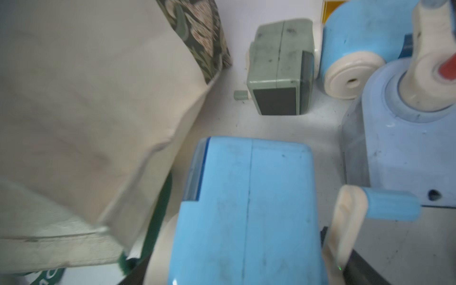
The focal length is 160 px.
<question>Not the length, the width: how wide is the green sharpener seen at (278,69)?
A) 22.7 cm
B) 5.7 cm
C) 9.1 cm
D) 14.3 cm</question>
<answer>B</answer>
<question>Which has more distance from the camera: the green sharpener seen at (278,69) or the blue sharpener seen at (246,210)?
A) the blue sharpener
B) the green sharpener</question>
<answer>B</answer>
